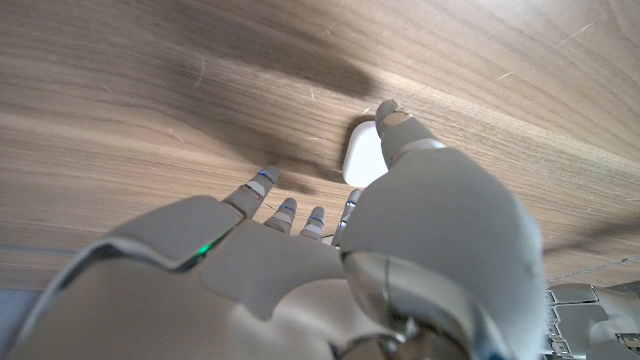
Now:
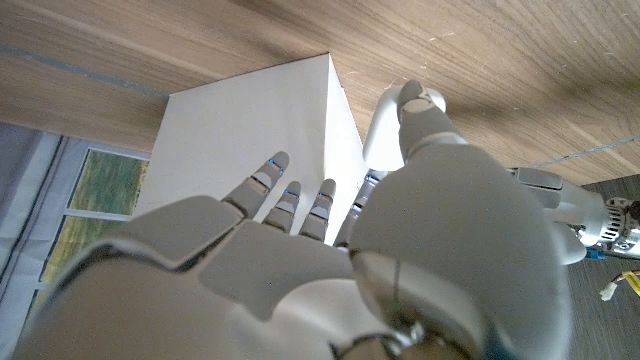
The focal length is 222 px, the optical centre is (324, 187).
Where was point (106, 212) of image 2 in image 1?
out of view
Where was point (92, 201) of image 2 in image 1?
out of view
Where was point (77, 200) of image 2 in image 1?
out of view
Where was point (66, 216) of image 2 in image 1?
out of view
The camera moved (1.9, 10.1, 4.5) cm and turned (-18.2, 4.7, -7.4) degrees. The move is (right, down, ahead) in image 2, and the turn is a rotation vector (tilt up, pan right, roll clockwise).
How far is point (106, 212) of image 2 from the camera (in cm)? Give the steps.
Match in image 1: out of view, so can't triangulate
Depth by eye ≈ 47.7 cm
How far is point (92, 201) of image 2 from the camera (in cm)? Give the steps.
Match in image 1: out of view, so can't triangulate
Depth by eye ≈ 47.0 cm
